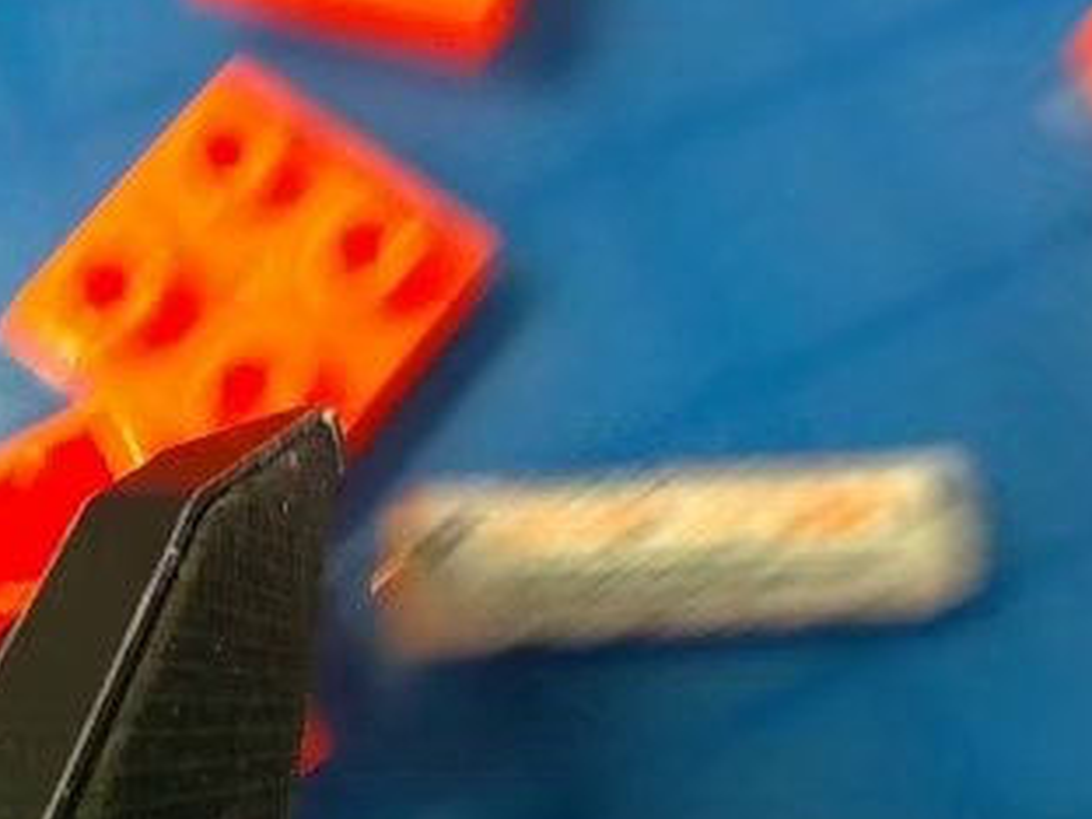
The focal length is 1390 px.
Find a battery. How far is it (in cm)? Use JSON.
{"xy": [831, 540], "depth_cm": 12.4}
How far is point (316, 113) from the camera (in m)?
0.139
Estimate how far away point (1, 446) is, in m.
0.127
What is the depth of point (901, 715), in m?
0.123
